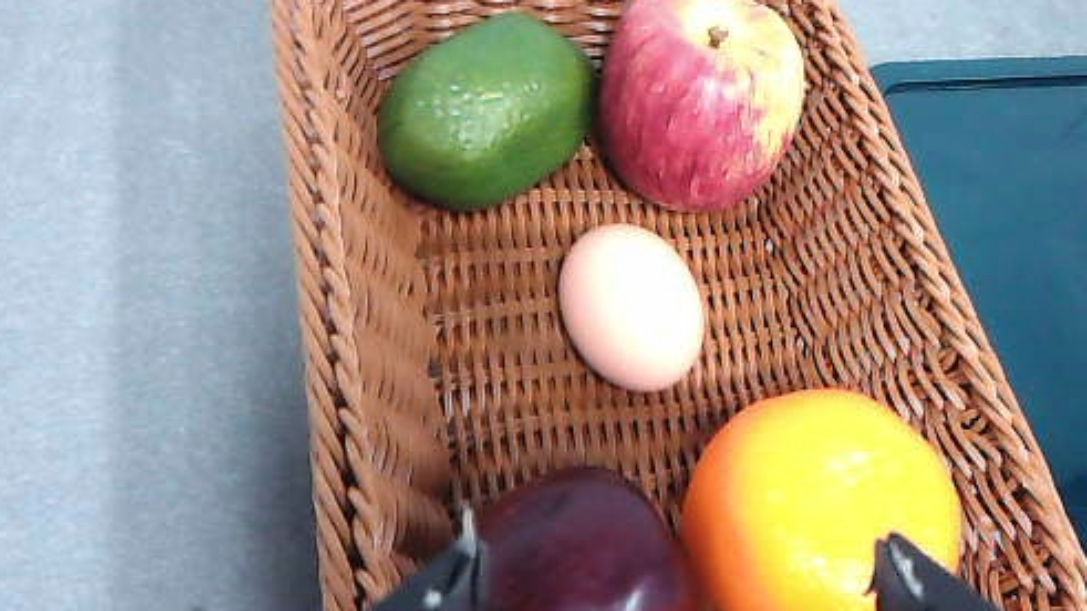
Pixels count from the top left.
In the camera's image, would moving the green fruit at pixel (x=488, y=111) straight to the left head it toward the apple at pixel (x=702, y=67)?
No
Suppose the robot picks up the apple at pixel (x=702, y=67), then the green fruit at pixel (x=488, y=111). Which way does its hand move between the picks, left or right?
Left
